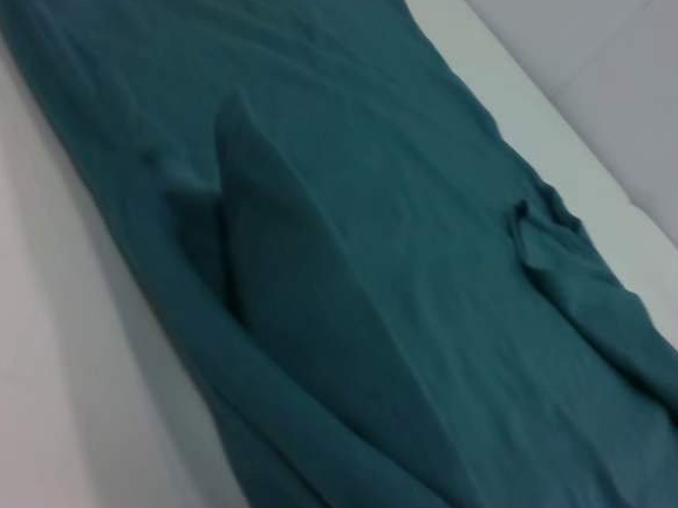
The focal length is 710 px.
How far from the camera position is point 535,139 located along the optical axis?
0.804 metres

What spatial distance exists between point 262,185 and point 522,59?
872mm

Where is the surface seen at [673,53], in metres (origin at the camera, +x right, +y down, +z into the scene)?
(0.421, -0.253, 0.915)

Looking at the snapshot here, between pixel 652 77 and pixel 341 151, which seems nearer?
pixel 341 151

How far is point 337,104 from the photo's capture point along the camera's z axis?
50.2 cm

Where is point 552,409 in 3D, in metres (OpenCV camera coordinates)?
(0.117, 0.085, 0.395)

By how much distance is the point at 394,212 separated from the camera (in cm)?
43.8

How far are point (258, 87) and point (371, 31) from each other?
27.1 centimetres

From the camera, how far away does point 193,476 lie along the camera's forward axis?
226mm

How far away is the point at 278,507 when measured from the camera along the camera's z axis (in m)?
0.234

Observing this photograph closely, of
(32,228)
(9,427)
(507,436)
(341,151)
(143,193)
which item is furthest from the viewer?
(341,151)

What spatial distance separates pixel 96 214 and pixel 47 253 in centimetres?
3.3

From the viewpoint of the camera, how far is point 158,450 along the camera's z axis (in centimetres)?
22.3

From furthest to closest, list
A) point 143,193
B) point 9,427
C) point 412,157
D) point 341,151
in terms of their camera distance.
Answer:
point 412,157 > point 341,151 > point 143,193 > point 9,427

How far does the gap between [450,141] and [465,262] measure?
179 millimetres

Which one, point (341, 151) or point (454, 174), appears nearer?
point (341, 151)

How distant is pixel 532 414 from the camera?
1.234 feet

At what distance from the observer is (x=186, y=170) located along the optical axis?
326 mm

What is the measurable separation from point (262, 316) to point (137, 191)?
0.240 ft

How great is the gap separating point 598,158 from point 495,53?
0.203 m

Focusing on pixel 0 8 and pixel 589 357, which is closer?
pixel 0 8

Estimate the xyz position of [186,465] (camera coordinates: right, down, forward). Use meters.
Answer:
(-0.048, 0.067, 0.227)

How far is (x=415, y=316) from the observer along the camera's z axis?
1.212ft
